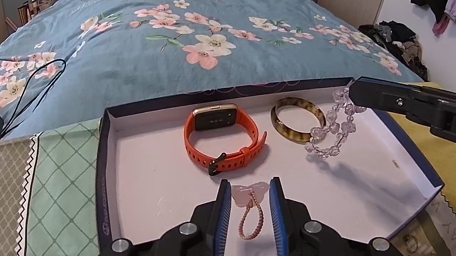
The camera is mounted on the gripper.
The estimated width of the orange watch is 0.067 metres.
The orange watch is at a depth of 0.206 metres.
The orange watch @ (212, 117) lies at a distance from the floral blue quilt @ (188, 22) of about 0.448 metres.
